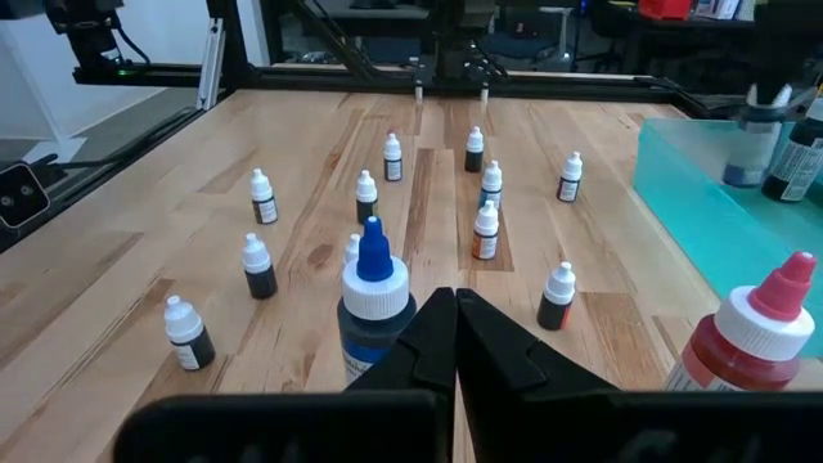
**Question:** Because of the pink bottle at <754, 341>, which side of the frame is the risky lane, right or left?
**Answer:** right

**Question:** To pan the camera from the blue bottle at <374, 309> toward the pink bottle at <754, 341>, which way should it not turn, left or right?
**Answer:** left

